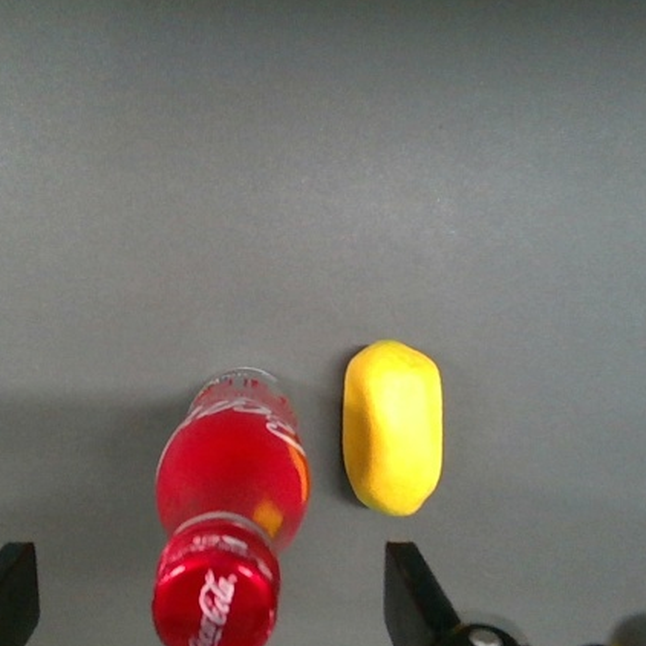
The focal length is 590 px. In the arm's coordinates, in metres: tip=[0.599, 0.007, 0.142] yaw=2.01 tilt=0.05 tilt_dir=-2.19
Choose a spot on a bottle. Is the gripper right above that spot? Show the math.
Bottle: at (231, 473)
Where the gripper would land: (204, 553)
Error right in the image: about 0.007 m
Error up in the image: about 0.018 m
Image right, in the arm's axes = (cos(yaw), sin(yaw)) = (cos(2.01), sin(2.01)) = (-0.425, 0.905)
Image up, in the arm's axes = (-sin(yaw), cos(yaw)) = (-0.905, -0.425)
Move = error right * image right + error up * image up = 0.007 * (-0.425, 0.905) + 0.018 * (-0.905, -0.425) = (-0.019, -0.001) m
Target = tip + move = (0.599, 0.007) + (-0.019, -0.001) = (0.580, 0.006) m
Distance to move = sqrt((-0.019)^2 + (-0.001)^2) = 0.019 m
Lined up (within 0.02 m)? 0.019 < 0.02, so yes
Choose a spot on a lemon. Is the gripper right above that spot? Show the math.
Lemon: at (392, 384)
Where the gripper would land: (204, 553)
Error right in the image: about 0.073 m
Error up in the image: about 0.028 m
Image right, in the arm's axes = (cos(yaw), sin(yaw)) = (cos(2.01), sin(2.01)) = (-0.425, 0.905)
Image up, in the arm's axes = (-sin(yaw), cos(yaw)) = (-0.905, -0.425)
Move = error right * image right + error up * image up = 0.073 * (-0.425, 0.905) + 0.028 * (-0.905, -0.425) = (-0.056, 0.054) m
Target = tip + move = (0.599, 0.007) + (-0.056, 0.054) = (0.543, 0.061) m
Distance to move = sqrt((-0.056)^2 + 0.054^2) = 0.078 m
Lined up (within 0.02 m)? 0.078 >= 0.02, so no
